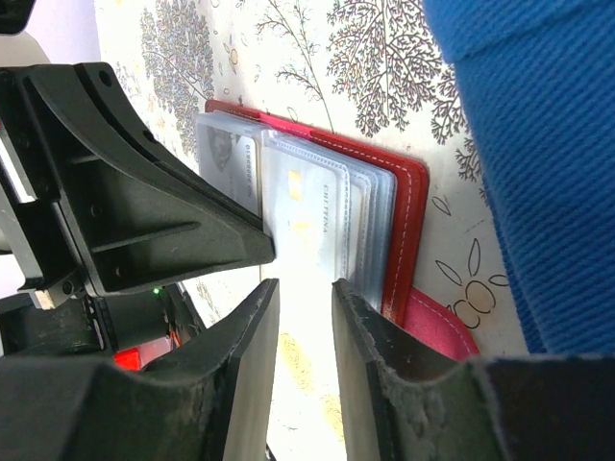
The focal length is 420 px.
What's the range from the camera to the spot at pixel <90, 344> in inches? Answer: 14.4
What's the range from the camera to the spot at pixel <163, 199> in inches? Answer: 7.2
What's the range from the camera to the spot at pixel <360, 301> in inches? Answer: 4.6
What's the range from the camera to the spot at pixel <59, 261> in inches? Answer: 7.3
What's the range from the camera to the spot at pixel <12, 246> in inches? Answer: 6.9
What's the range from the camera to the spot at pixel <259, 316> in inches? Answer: 4.1
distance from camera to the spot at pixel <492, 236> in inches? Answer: 4.2
